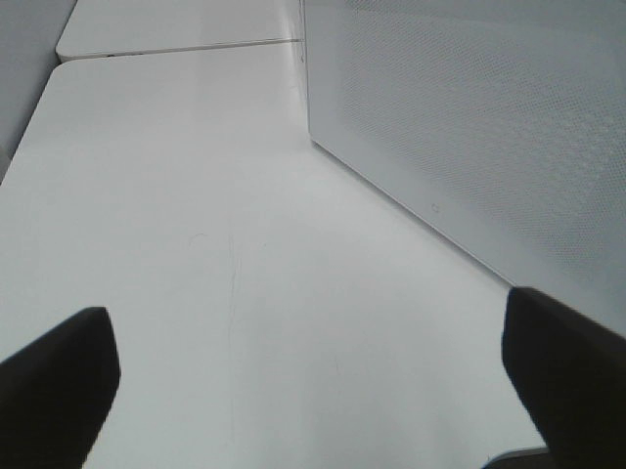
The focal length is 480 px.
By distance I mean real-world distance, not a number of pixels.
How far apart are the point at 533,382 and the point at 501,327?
30.1cm

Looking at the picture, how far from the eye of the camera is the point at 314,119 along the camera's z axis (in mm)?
503

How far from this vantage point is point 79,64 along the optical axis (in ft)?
2.19

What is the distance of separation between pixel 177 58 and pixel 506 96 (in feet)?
1.62

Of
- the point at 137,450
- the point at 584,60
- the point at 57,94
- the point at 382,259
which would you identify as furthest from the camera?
the point at 57,94

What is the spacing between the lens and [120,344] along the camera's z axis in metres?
0.39

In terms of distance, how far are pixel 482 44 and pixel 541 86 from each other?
0.04 m

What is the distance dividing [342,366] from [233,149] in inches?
10.91

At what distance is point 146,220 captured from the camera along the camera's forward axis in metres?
0.48

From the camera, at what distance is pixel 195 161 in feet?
1.74

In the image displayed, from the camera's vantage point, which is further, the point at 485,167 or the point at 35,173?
the point at 35,173

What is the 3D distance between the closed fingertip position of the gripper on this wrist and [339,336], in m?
0.28

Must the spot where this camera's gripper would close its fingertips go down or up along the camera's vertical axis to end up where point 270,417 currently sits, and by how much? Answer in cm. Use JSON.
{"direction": "down", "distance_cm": 11.5}

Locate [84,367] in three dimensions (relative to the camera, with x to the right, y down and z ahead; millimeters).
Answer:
(-49, 33, 105)

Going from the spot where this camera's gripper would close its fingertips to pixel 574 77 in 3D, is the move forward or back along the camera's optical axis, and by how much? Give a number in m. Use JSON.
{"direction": "forward", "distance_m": 0.147}

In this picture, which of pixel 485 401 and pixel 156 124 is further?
pixel 156 124

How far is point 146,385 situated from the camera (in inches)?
14.53

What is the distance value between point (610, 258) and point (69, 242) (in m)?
0.45

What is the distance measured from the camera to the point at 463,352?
37.5 centimetres

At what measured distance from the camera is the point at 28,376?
0.09 metres

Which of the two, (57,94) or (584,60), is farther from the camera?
(57,94)

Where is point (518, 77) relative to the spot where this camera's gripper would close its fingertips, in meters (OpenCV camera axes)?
(0.125, -0.114, 0.173)

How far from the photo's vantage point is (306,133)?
1.822 feet

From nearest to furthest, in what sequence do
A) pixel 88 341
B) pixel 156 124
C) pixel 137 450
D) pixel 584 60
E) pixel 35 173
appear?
pixel 88 341 → pixel 584 60 → pixel 137 450 → pixel 35 173 → pixel 156 124

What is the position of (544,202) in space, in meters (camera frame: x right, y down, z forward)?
(0.157, -0.007, 0.327)

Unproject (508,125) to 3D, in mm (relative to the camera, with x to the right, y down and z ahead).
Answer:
(129, -57, 317)

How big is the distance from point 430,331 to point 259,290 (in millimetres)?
147
